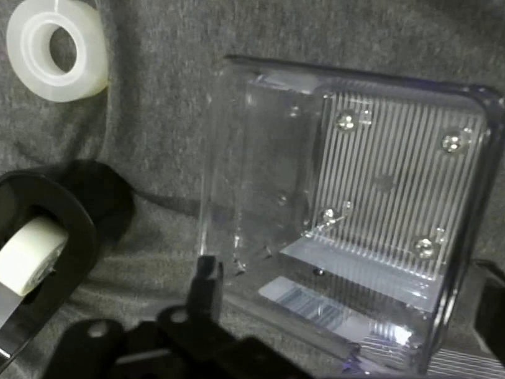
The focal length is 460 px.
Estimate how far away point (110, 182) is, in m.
0.271
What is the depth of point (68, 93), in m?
0.263
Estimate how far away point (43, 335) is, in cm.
32.9
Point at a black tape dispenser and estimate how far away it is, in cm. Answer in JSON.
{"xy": [97, 193], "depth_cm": 25.3}
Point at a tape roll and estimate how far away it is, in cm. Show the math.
Position in the image: (95, 55)
Edge pixels: (7, 53), (107, 48)
Span in pixels = sqrt((107 - 7)**2 + (53 - 48)**2) = 100 px
Actual span ~ 5.6 cm
Depth = focal length * actual span / span in pixels = 460 * 5.6 / 100 = 25.8 cm
